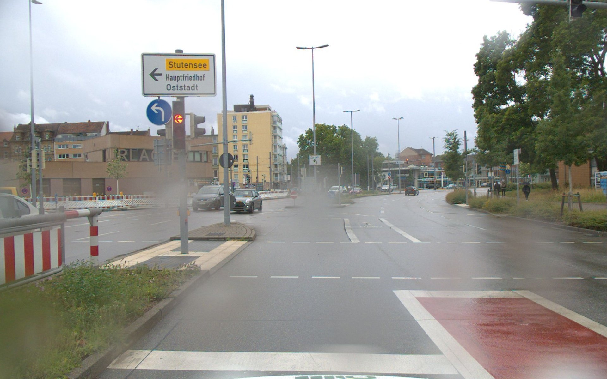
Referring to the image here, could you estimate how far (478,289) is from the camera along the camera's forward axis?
7.80 meters

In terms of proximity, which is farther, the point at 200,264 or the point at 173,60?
the point at 173,60

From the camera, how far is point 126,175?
5052cm

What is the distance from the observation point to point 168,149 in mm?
47086

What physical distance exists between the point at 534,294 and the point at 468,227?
40.9ft

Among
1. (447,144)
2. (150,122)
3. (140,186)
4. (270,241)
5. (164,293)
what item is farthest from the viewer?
(140,186)

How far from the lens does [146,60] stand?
11.8 meters

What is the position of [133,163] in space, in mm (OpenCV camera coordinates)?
(-19911, -2461, 58226)

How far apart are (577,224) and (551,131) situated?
396 centimetres

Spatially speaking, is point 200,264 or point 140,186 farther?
point 140,186

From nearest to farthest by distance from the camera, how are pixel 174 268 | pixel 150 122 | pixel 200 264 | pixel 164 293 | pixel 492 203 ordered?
pixel 164 293
pixel 174 268
pixel 200 264
pixel 150 122
pixel 492 203

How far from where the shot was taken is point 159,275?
8.39 metres

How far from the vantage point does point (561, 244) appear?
553 inches

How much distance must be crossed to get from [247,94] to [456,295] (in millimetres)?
7037

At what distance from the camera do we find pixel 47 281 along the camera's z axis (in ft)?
23.8

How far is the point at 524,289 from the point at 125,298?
5.71 metres

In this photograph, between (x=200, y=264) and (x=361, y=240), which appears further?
(x=361, y=240)

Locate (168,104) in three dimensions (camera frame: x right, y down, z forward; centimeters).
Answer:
(-326, -183, 1192)

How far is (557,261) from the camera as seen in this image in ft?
35.0

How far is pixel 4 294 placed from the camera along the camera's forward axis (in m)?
5.42

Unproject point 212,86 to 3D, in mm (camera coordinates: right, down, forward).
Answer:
(-2258, -2253, 12001)

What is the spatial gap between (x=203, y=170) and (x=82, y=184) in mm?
14641

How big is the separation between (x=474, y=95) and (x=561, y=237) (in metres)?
39.8
